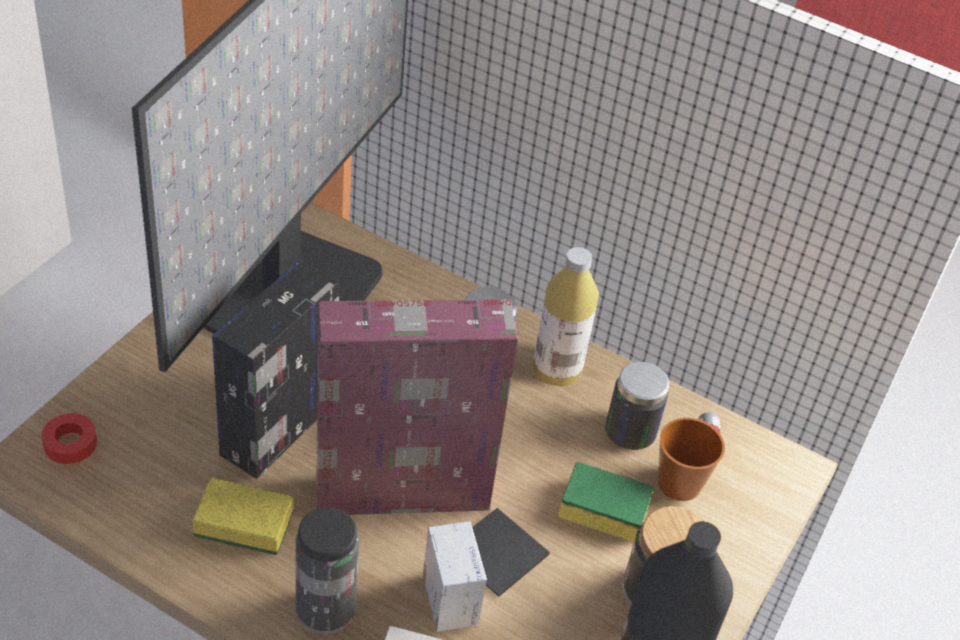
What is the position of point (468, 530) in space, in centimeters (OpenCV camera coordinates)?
(-1.2, 22.7, 151.1)

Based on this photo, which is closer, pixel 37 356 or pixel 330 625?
pixel 330 625

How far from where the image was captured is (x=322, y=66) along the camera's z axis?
5.429 ft

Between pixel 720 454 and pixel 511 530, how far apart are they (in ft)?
0.855

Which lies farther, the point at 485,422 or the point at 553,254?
the point at 553,254

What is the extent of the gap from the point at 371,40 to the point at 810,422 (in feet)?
2.630

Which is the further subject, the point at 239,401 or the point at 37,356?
the point at 37,356

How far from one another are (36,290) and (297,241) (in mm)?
1200

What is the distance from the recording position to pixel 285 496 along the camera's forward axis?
1593mm

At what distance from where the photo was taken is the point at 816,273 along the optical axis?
5.904 feet

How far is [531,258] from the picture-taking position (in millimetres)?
2066

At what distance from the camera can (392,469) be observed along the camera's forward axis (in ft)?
5.139

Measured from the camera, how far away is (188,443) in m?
1.671

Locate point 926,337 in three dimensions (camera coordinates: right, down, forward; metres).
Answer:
(0.944, 0.037, 2.962)

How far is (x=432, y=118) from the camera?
6.573ft

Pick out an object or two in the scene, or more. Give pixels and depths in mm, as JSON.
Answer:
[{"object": "bottle", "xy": [566, 321], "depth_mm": 1704}]

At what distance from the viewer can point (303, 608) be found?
148.1 centimetres

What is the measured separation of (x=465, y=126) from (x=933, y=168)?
0.660 m
